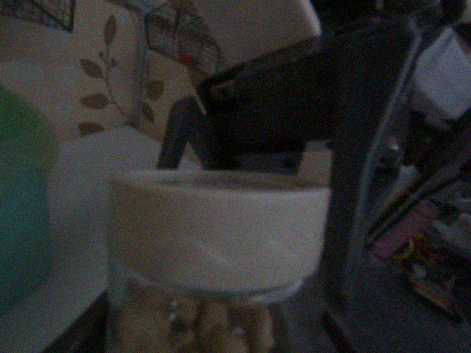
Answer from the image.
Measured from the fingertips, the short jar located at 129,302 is 4.9cm away.
